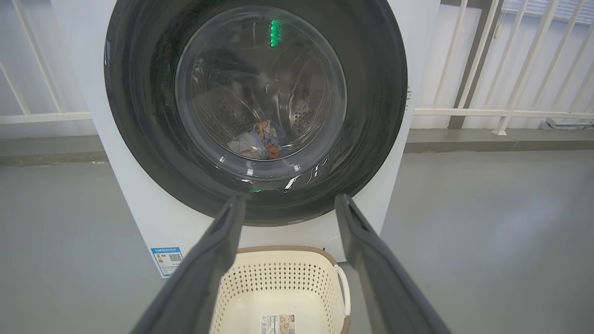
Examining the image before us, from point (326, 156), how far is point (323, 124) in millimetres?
62

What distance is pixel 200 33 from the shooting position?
330 millimetres

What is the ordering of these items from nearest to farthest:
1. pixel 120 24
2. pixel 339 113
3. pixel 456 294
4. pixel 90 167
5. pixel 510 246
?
pixel 120 24
pixel 339 113
pixel 456 294
pixel 510 246
pixel 90 167

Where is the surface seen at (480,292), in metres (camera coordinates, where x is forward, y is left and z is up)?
(0.548, -0.473, -0.329)

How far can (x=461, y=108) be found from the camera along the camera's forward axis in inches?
53.70

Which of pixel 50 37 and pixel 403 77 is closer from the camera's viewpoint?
pixel 403 77

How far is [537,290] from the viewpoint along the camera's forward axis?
543mm

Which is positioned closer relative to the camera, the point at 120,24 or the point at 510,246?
the point at 120,24

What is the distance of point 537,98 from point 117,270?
2.212 m

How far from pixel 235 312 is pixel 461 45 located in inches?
63.53

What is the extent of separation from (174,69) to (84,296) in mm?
607

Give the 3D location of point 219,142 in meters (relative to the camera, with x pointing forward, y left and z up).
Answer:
(0.455, 0.151, 0.040)

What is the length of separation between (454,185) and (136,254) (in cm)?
124.8

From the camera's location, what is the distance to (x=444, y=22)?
3.725ft

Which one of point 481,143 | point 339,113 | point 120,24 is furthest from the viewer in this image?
point 481,143

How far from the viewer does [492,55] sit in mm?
1202

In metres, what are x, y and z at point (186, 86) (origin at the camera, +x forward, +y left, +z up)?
(0.372, 0.180, 0.127)

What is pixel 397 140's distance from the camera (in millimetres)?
445

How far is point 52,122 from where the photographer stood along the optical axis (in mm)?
1062

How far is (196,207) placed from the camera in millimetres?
427

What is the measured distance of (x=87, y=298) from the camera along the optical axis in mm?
526

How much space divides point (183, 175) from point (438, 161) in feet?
4.259

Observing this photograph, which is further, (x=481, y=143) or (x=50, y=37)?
(x=481, y=143)
